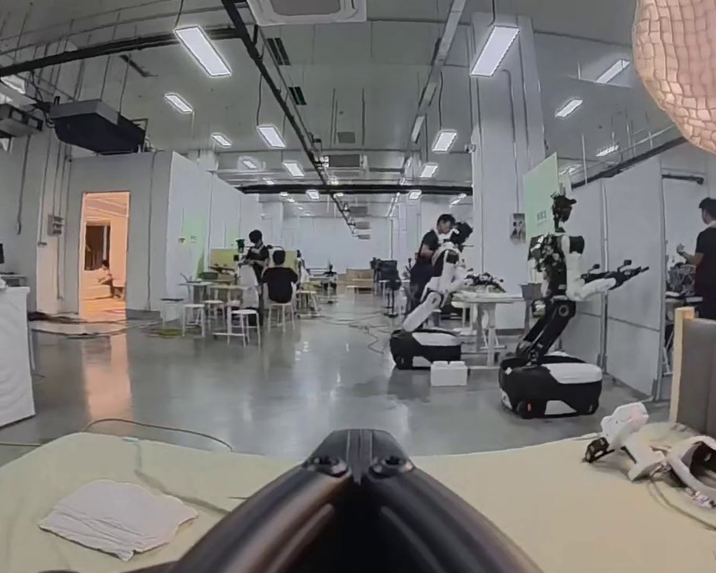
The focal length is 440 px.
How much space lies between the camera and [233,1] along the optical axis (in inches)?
144.82

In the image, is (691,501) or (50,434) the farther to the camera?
(50,434)

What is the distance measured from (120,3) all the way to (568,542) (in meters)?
7.876

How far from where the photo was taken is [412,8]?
595.6cm

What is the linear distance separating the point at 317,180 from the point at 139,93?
3.940 metres

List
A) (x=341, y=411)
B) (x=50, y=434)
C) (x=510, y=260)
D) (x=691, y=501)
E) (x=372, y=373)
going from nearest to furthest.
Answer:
(x=691, y=501)
(x=50, y=434)
(x=341, y=411)
(x=372, y=373)
(x=510, y=260)

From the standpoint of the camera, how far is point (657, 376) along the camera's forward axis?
2.577 m

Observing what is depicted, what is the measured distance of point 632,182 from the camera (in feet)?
9.461

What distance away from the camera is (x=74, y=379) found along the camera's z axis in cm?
334.4

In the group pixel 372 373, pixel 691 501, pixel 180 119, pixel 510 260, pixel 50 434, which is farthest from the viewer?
pixel 180 119

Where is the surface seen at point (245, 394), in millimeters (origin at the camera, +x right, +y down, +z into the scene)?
(-909, 883, 3403)

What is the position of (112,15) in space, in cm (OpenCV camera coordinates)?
(-409.6, -436.3, 548.7)

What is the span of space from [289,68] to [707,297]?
314.81 inches

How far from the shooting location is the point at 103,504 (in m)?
0.726

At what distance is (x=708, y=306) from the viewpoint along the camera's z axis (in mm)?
3336

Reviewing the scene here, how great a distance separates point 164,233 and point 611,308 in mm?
6529

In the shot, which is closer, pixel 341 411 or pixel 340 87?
pixel 341 411

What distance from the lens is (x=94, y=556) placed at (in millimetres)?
600

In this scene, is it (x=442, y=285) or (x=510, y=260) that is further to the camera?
(x=510, y=260)

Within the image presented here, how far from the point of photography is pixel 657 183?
98.91 inches

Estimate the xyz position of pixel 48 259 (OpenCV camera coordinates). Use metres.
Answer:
(-5.532, -0.385, 6.533)

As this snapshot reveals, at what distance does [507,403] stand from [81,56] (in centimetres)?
618.5

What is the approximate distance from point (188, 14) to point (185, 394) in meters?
5.686
